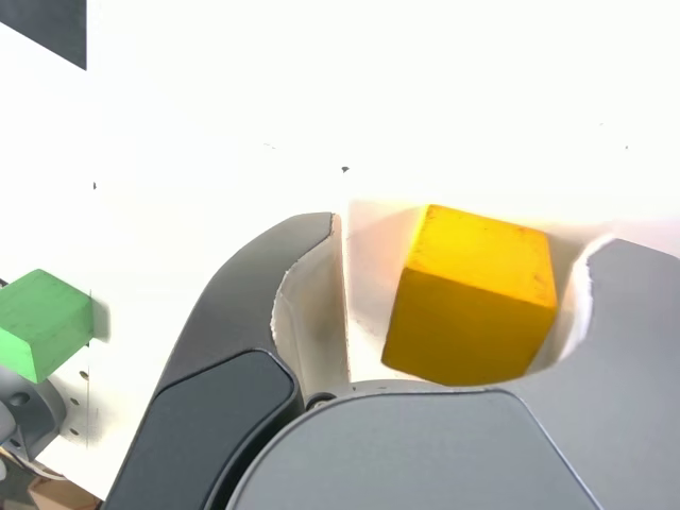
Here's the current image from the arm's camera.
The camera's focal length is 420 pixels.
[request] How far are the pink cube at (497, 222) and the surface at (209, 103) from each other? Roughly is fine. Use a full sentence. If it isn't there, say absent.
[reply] absent
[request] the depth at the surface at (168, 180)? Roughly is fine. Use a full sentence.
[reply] The distance from the camera to the surface at (168, 180) is 17 cm.
